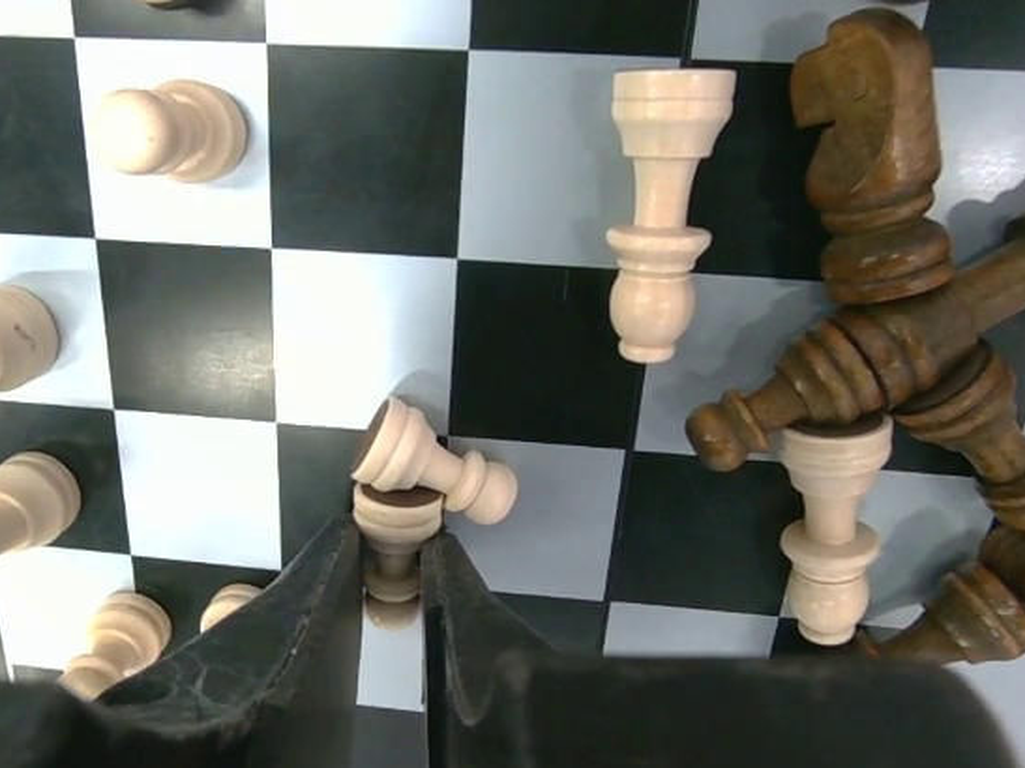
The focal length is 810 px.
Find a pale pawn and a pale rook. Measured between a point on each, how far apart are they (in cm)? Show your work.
Pale pawn: at (396, 516), depth ≈ 13.6 cm
Pale rook: at (664, 206), depth ≈ 11.7 cm
Gap in the image plane ≈ 6.1 cm
Depth gap = 13.6 - 11.7 = 1.9 cm
Total distance = √(gap in the image plane² + depth gap²) = √(6.1² + 1.9²) = 6.4 cm
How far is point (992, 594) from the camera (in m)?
0.131
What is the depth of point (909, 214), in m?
0.110
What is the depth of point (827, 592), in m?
0.135
